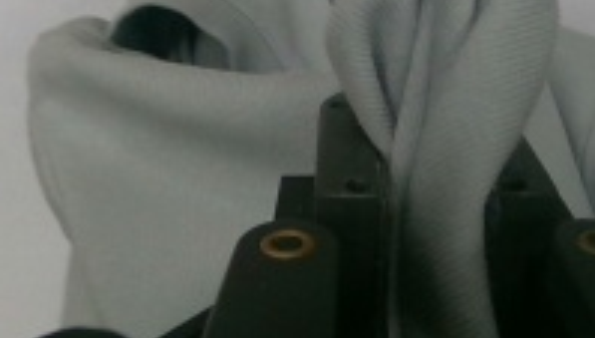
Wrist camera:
> Work out how far the garment at (444, 91) is from the camera's viewpoint. I need it in millimetres.
Somewhere near 84 millimetres.
> The point at (378, 171) to the garment at (444, 91), how far? I need it in millimetres.
The distance is about 14 millimetres.
> From the camera, how far is the point at (393, 270)? I need it in millimetres.
91 millimetres from the camera.
> In this picture, how far from the camera is the point at (438, 324)? I need it in millimetres.
Maybe 88 millimetres.
> How much distance separates the camera from the point at (378, 171)? I need it in millimetres.
Estimated at 87 millimetres.
> Distance of the point at (417, 130) relative to the point at (393, 270)? I need it in millimetres.
I'd say 20 millimetres.
> At what distance from the camera does the point at (420, 279) appear? I need it in millimetres.
89 millimetres from the camera.
